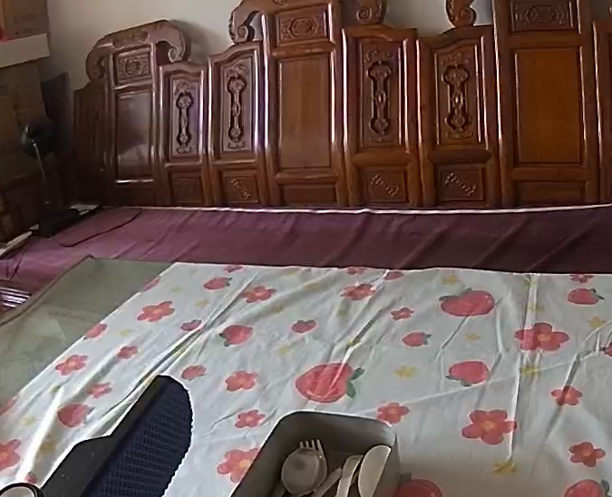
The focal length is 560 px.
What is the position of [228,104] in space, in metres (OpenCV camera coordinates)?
(-0.261, -0.456, 1.756)

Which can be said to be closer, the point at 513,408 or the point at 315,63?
the point at 513,408

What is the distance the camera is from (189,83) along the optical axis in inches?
71.45

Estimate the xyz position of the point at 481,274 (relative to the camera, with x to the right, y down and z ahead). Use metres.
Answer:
(0.276, 0.042, 0.851)

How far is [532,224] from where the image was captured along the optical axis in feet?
4.088

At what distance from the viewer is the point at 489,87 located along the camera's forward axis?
1380mm

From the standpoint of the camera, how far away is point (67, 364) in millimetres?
815

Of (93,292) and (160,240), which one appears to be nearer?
(93,292)

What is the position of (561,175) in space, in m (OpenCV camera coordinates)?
(0.657, -0.189, 1.331)

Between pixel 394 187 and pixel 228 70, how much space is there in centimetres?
67.1

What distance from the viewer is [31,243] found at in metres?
1.748

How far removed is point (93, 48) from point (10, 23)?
41.7 centimetres

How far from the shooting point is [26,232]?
1811mm

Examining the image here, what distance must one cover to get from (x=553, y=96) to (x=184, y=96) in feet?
3.898

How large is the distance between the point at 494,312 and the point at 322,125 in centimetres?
100.6

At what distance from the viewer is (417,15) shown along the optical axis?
1.469 meters

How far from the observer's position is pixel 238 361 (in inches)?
29.72

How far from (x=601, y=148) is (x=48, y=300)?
4.413 ft

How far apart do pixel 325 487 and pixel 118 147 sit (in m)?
1.795

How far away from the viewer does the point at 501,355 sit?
25.66 inches

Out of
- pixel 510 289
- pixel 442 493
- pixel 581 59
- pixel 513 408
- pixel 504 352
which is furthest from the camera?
pixel 581 59

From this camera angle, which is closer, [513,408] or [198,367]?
[513,408]

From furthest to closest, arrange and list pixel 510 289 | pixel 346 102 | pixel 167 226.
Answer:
pixel 167 226 → pixel 346 102 → pixel 510 289
